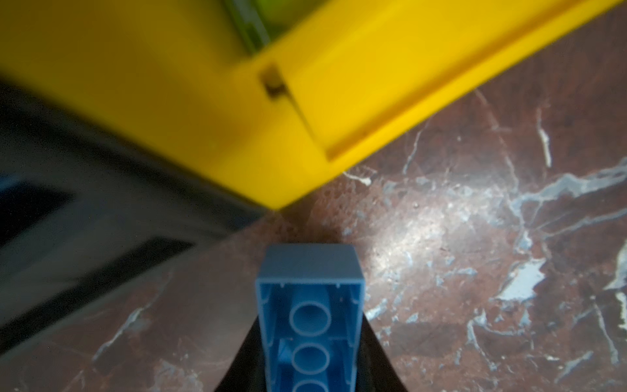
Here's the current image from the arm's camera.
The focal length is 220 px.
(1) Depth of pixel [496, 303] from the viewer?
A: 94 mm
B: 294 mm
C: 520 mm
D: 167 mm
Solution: A
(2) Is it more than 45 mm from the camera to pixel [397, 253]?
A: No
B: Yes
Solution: B
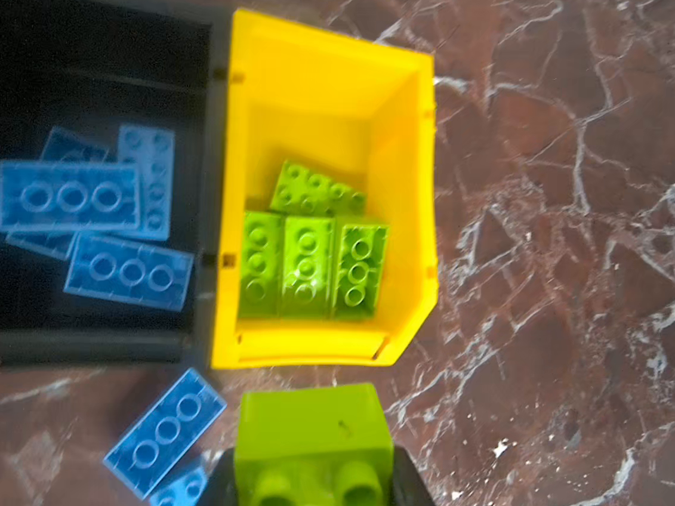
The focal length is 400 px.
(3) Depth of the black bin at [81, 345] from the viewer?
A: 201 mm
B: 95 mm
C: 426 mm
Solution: A
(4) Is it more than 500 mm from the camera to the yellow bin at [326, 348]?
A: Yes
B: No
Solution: B
